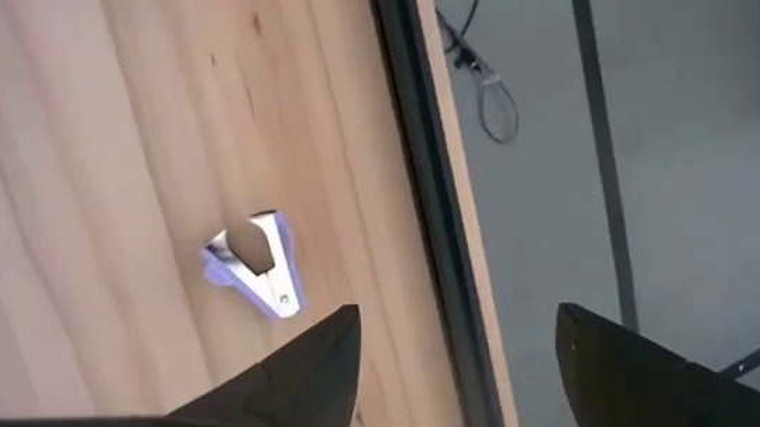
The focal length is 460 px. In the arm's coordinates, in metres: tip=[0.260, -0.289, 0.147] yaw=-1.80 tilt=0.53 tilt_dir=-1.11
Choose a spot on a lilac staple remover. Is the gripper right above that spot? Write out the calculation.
Lilac staple remover: pixel (278, 282)
Going straight down, the gripper lands at: (314, 268)
Gap right in the image ≈ -0.025 m
Gap up in the image ≈ -0.005 m
Image right, in the arm's axes = (cos(yaw), sin(yaw)) = (cos(-1.80), sin(-1.80)) = (-0.227, -0.974)
Image up, in the arm's axes = (-sin(yaw), cos(yaw)) = (0.974, -0.227)
Move = gap right × image right + gap up × image up = -0.025 × (-0.227, -0.974) + (-0.005) × (0.974, -0.227) = (0.001, 0.025) m
Target = tip + move = (0.260, -0.289) + (0.001, 0.025) = (0.261, -0.264) m
Length of the move = √(0.001² + 0.025²) = 0.025 m
Lined up (within 0.02 m)? 0.025 ≥ 0.02, so no
